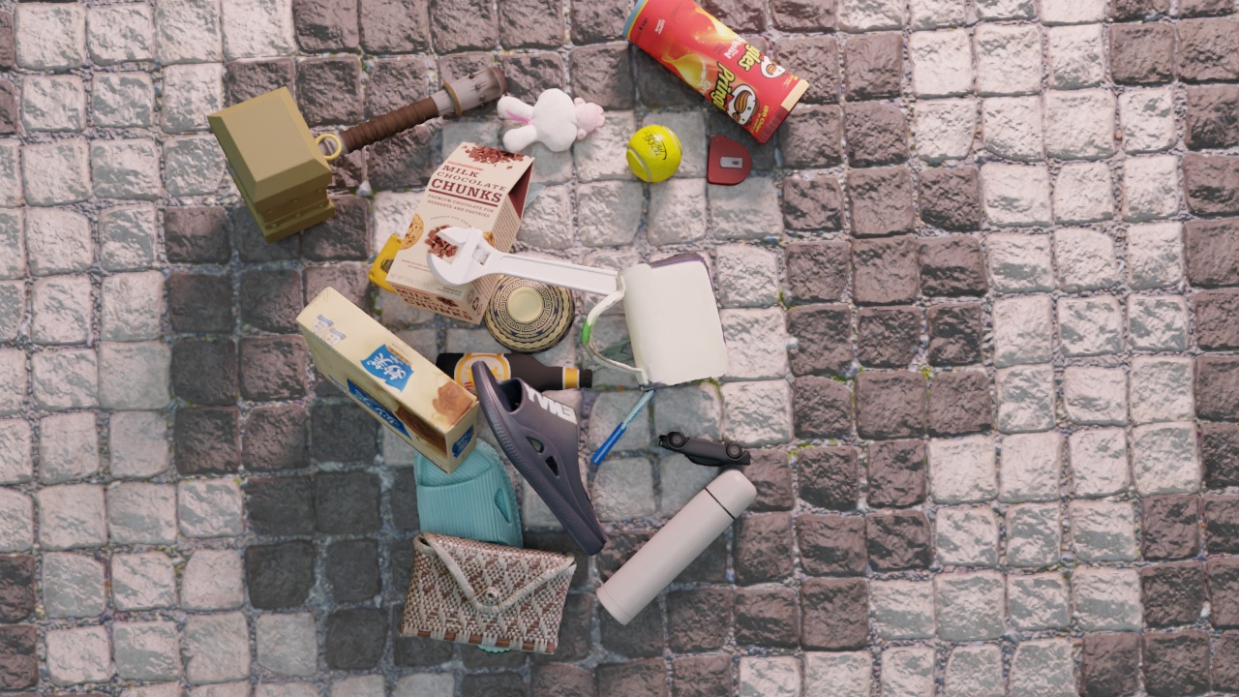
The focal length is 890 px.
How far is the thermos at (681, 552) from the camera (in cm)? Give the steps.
Edges: (607, 611), (746, 477)
Physical span across the line of sight ≈ 23.0 cm
Span in pixels = √((746 - 607)² + (611 - 477)²) = 193 px
Depth = focal length · physical span / span in pixels = 890 · 23.0 / 193 = 106.1 cm
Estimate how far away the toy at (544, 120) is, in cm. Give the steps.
Edges: (503, 136), (604, 120)
Physical span across the line of sight ≈ 12.3 cm
Span in pixels = √((604 - 503)² + (136 - 120)²) = 102 px
Depth = focal length · physical span / span in pixels = 890 · 12.3 / 102 = 107.3 cm
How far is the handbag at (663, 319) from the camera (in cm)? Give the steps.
Edges: (581, 330), (723, 330)
Physical span across the line of sight ≈ 16.3 cm
Span in pixels = 723 - 581 = 142 px
Depth = focal length · physical span / span in pixels = 890 · 16.3 / 142 = 102.2 cm
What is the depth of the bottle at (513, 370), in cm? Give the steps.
Edges: (440, 369), (592, 371)
Physical span across the line of sight ≈ 18.0 cm
Span in pixels = √((592 - 440)² + (371 - 369)²) = 152 px
Depth = focal length · physical span / span in pixels = 890 · 18.0 / 152 = 105.4 cm
